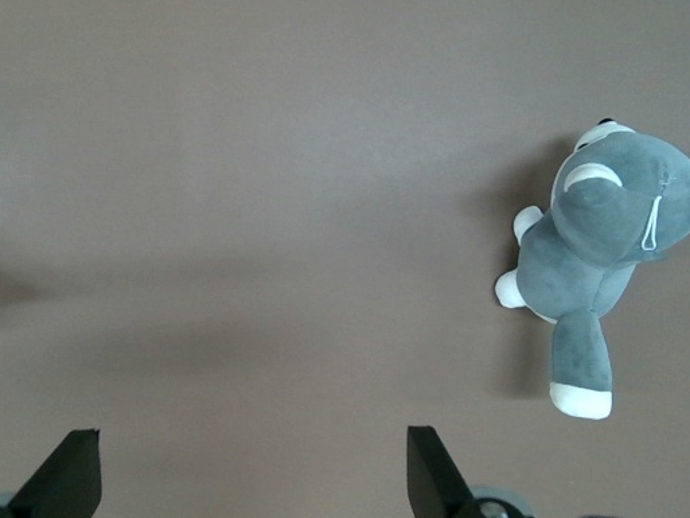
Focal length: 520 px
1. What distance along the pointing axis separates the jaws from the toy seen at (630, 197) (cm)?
25.9 cm
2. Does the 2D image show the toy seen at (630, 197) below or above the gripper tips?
above
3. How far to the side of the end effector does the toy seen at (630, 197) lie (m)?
0.289 m to the right
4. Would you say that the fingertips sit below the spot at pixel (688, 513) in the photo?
no
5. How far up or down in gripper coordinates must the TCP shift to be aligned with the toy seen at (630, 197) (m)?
0.070 m up
